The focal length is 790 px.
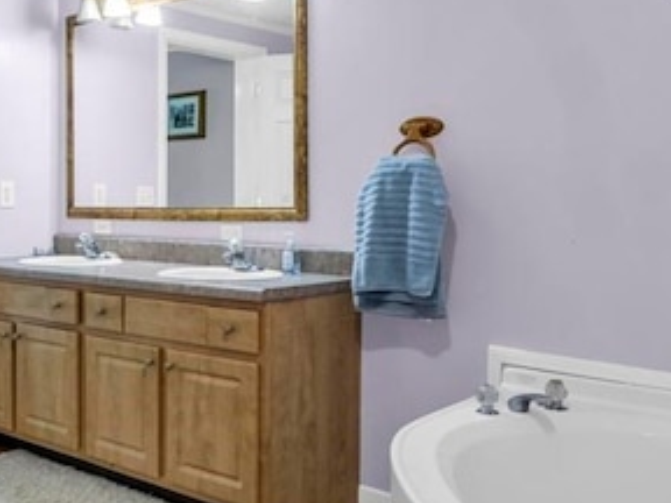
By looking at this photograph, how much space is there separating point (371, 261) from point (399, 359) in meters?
0.40

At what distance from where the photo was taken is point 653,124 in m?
2.18

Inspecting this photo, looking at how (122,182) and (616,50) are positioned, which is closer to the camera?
(616,50)

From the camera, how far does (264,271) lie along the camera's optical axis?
115 inches

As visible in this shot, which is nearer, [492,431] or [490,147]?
[492,431]

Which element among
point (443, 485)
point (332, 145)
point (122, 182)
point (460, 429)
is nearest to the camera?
point (443, 485)

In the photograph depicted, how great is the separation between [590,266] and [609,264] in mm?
52

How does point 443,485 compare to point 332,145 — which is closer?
point 443,485

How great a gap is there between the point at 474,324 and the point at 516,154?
54 centimetres

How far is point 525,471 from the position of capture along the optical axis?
1.98 meters

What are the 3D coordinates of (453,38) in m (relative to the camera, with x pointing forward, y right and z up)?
(2.52, 0.37, 0.68)

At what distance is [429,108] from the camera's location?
8.50 ft

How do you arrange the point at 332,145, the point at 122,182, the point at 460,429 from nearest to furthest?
the point at 460,429, the point at 332,145, the point at 122,182

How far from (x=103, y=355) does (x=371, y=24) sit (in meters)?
1.50

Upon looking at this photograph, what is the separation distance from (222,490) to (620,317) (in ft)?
4.24

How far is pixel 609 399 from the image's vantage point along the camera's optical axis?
7.36ft

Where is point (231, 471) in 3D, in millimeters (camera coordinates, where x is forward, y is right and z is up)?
(2493, -328, -677)

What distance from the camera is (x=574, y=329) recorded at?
2345mm

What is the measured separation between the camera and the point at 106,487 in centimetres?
288

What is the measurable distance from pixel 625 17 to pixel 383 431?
152cm

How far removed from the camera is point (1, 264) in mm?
3277

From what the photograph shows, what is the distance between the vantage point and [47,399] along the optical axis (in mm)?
3013

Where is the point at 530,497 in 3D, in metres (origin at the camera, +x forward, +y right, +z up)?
(1.97, 0.45, -0.57)
